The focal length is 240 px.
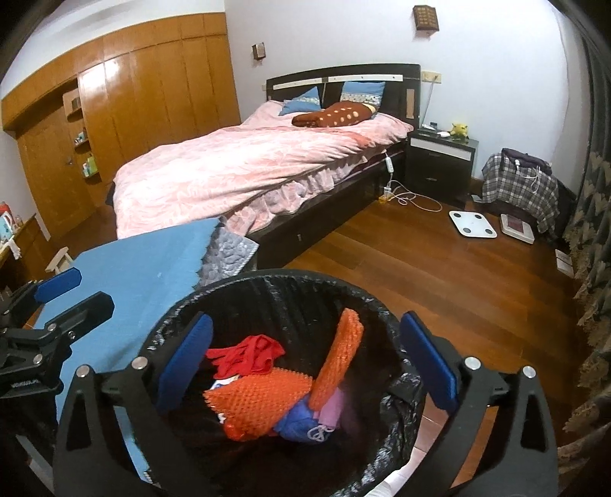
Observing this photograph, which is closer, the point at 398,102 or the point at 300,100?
the point at 398,102

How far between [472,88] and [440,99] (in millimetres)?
301

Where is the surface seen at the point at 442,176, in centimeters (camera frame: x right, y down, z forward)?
(94.1, -51.2, 136.6)

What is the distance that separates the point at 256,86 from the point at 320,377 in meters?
3.421

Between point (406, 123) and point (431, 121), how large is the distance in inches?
8.34

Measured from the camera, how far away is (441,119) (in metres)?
1.408

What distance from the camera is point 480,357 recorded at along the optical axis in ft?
2.006

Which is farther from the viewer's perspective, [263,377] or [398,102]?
[398,102]

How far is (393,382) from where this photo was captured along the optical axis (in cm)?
18.7

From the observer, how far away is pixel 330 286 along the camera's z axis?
1.046 ft

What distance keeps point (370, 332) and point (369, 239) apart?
1011mm

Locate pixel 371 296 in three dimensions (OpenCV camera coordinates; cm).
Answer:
(8.3, 5.8, 28.8)

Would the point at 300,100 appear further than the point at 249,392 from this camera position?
Yes

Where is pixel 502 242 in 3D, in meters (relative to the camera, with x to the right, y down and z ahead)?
(1.189, -0.048, 1.051)

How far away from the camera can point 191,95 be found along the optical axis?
2.454m

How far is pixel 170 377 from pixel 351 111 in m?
1.757

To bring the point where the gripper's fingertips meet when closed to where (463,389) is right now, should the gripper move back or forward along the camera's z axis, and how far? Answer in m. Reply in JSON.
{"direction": "back", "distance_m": 0.070}

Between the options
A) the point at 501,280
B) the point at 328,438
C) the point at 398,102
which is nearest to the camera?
the point at 328,438

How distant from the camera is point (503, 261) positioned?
943 mm

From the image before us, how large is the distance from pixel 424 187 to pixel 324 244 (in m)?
0.928

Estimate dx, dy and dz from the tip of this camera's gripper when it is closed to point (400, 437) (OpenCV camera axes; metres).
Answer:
(0.078, 0.120, 0.008)

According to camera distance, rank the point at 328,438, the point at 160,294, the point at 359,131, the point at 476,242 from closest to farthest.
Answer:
the point at 328,438 → the point at 160,294 → the point at 476,242 → the point at 359,131

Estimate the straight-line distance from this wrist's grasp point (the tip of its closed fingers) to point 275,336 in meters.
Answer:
0.249

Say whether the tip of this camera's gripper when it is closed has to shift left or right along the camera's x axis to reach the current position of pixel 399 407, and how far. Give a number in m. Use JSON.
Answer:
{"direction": "right", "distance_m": 0.081}

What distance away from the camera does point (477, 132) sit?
4.086ft

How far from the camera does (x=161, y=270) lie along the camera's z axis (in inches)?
16.18

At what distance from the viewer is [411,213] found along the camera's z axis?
139.1 centimetres
